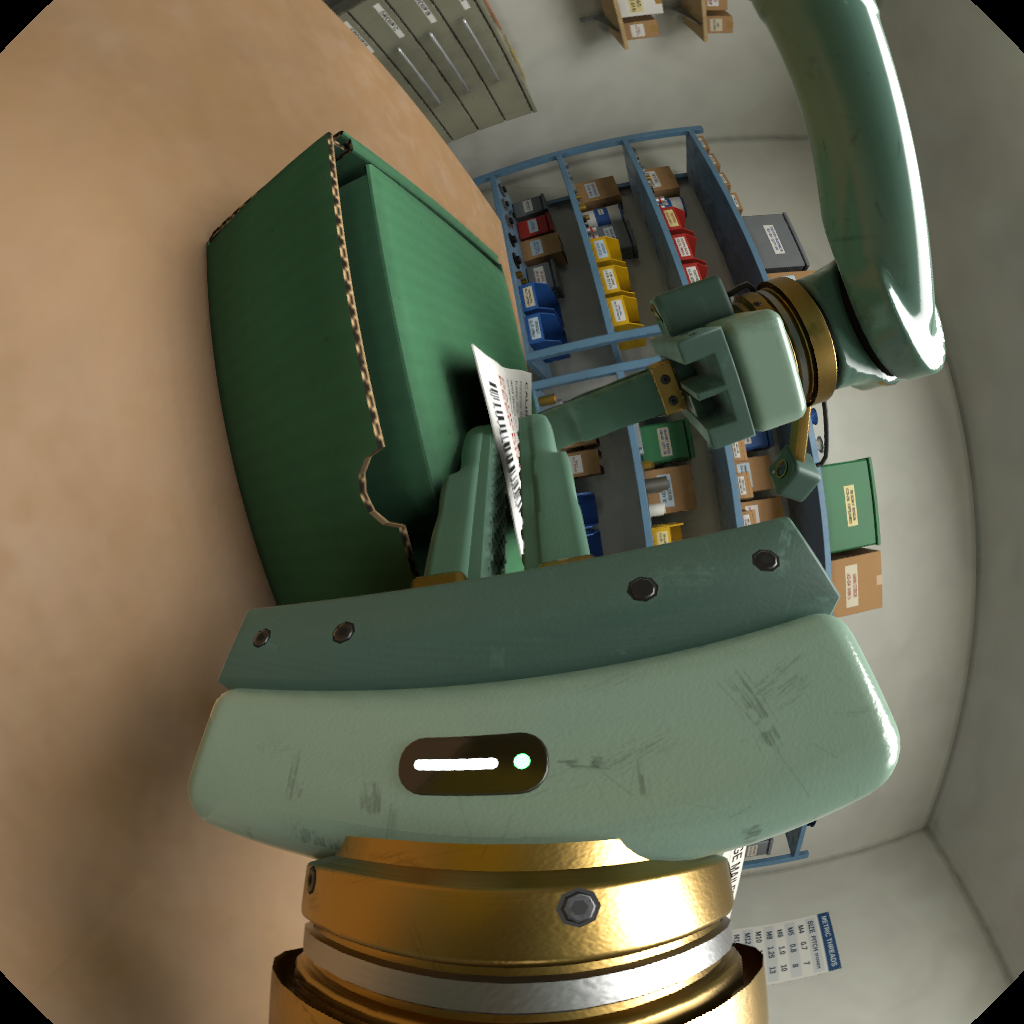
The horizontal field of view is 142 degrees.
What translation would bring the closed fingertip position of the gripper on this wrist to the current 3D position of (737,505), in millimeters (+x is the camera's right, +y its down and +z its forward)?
(843, 1, 1243)

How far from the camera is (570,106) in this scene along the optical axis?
1486 mm

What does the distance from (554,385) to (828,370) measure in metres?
1.549

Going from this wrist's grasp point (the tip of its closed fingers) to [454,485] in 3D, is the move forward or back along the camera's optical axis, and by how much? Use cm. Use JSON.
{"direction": "back", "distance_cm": 3.3}

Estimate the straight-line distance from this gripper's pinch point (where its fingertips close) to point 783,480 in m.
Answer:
0.174

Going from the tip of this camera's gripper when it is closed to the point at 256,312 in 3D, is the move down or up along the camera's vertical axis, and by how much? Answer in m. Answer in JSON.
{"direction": "up", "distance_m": 0.043}

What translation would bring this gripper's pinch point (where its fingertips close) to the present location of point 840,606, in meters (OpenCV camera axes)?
(1.308, 0.401, 1.108)

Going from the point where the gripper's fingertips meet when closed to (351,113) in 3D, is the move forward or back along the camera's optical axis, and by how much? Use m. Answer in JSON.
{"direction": "forward", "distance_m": 0.056}

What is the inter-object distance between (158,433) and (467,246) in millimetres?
167

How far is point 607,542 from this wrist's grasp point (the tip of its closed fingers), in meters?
1.912

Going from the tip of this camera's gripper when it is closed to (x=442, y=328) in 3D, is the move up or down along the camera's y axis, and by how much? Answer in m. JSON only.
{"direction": "up", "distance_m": 0.043}

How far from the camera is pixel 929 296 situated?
0.108 metres

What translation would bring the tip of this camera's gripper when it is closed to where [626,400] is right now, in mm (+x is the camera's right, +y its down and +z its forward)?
(56, -29, 42)

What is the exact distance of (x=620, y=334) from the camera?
4.994 feet

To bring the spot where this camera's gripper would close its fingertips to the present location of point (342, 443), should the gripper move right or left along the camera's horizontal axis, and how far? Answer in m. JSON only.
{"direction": "left", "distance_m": 0.047}

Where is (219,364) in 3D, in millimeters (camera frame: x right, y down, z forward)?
(-113, -57, 125)

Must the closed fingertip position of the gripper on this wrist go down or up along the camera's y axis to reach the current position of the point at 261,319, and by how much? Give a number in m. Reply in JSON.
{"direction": "up", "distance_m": 0.039}

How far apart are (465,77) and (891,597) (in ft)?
9.855

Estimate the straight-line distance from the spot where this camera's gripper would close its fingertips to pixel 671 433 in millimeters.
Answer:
1734

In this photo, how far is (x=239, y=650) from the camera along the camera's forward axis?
0.068 m
